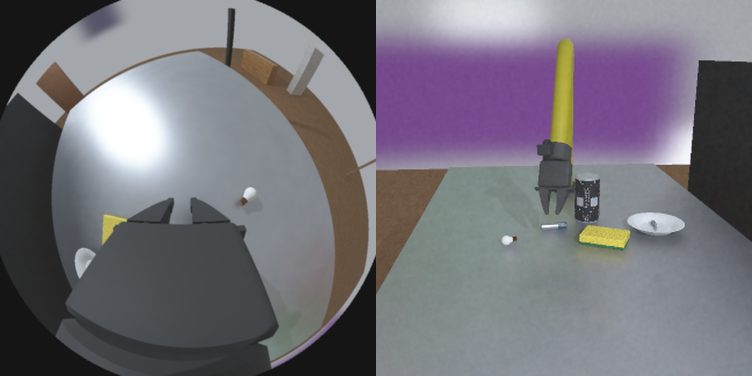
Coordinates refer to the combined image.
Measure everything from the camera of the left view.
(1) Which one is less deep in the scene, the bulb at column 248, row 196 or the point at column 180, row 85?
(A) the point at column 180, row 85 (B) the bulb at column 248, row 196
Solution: (B) the bulb at column 248, row 196
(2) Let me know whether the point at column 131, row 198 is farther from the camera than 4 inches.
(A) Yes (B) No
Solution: (A) Yes
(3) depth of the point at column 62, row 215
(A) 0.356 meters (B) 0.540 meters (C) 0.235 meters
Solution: (C) 0.235 meters
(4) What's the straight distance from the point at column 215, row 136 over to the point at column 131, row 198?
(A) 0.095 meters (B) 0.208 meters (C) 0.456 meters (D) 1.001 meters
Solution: (B) 0.208 meters
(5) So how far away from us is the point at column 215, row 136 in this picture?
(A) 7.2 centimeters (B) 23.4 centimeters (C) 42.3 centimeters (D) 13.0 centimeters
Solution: (B) 23.4 centimeters
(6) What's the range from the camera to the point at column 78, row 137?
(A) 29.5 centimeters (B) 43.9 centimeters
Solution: (A) 29.5 centimeters
